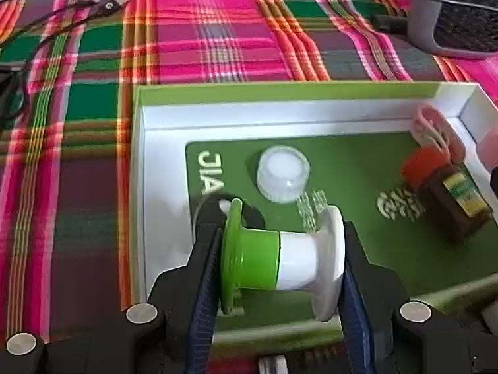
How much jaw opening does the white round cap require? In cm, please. ~2.7 centimeters.
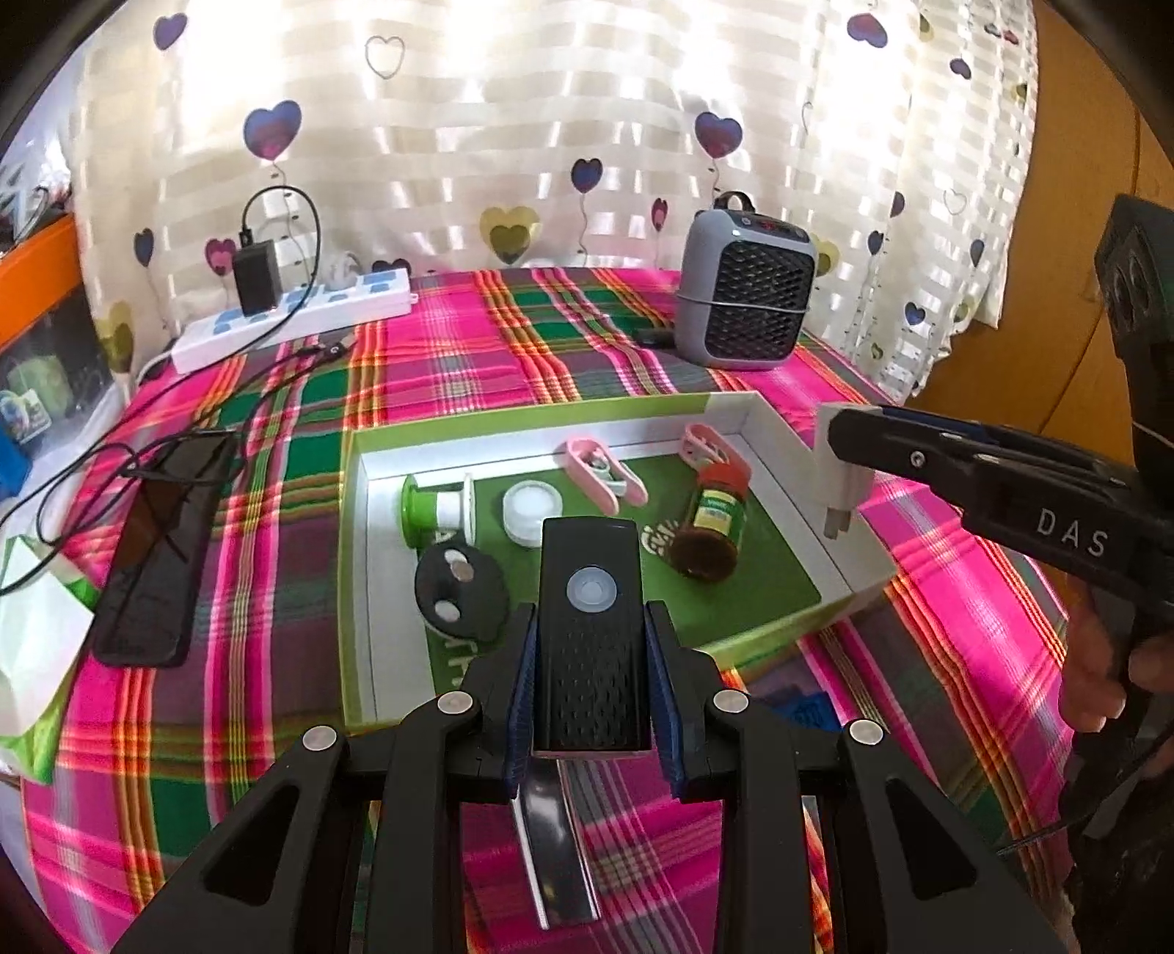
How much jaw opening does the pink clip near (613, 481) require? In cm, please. ~2.5 centimeters.
